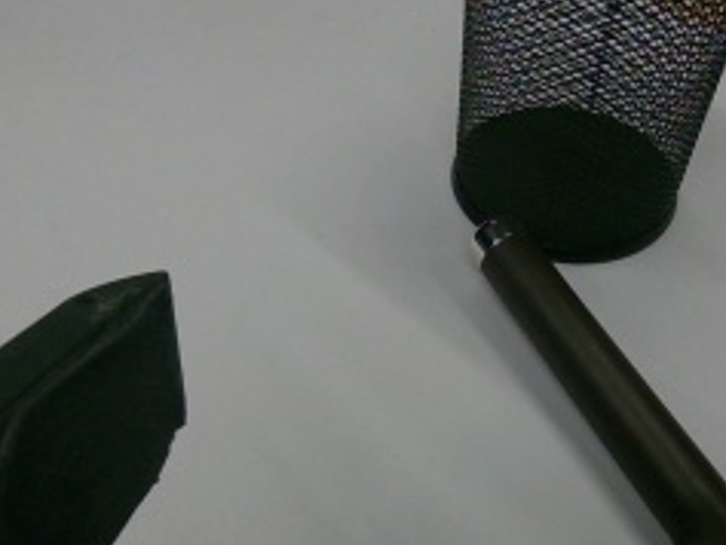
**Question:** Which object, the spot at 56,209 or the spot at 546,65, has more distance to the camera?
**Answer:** the spot at 56,209

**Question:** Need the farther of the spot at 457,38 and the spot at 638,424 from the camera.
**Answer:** the spot at 457,38

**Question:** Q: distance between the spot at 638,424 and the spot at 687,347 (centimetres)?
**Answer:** 4.8 cm

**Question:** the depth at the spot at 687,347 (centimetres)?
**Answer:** 19.1 cm

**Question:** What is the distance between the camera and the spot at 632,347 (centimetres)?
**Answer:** 19.2 cm

